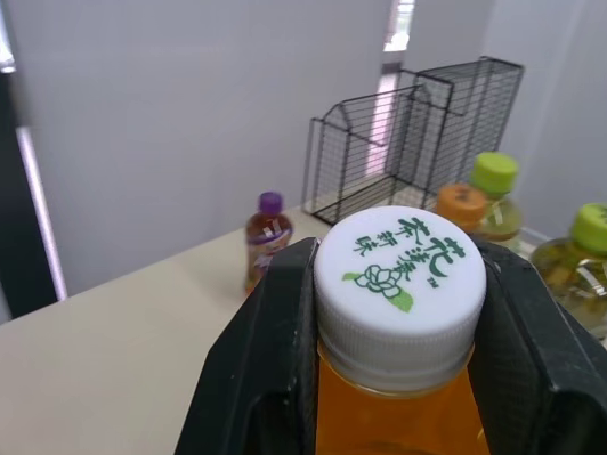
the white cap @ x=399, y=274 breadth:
2.8 centimeters
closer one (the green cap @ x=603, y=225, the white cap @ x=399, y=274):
The white cap
